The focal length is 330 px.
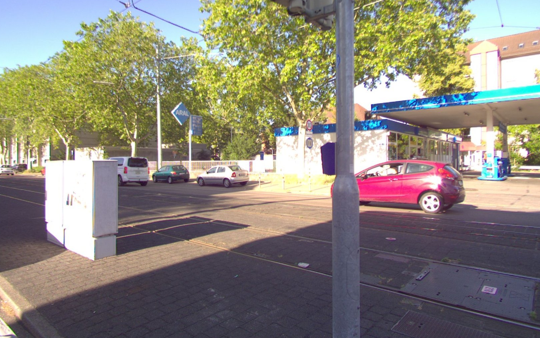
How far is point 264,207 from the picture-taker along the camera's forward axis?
9.98 m

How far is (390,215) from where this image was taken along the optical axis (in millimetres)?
8375

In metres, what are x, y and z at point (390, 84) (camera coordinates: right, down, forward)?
(7.48, -5.11, 20.78)

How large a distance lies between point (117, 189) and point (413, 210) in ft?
26.7

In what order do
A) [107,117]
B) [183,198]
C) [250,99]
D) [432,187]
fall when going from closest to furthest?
[432,187]
[183,198]
[250,99]
[107,117]

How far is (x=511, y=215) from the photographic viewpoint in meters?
8.96

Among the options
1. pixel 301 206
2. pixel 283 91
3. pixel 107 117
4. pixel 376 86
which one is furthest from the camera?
pixel 107 117

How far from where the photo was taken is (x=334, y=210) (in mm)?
9230

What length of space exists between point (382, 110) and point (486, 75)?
37872 mm

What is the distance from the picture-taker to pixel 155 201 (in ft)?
38.5

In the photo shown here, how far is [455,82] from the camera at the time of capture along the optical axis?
49.2 m

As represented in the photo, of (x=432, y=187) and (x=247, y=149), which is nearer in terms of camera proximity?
(x=432, y=187)

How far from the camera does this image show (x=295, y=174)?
73.9 ft

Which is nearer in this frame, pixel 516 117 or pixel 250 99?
pixel 250 99

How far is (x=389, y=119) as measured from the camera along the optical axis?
2313 centimetres

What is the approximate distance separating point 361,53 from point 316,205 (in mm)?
8903

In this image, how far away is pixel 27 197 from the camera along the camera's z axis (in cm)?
1365

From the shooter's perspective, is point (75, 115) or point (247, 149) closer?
point (247, 149)

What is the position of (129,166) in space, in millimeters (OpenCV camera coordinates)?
(-8674, -153, 20111)

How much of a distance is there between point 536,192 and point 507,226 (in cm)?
1031

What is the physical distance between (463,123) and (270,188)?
20.4m

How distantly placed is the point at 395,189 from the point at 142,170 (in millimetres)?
15827

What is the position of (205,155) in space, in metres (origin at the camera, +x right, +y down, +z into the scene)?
(-10.73, -2.28, 55.15)
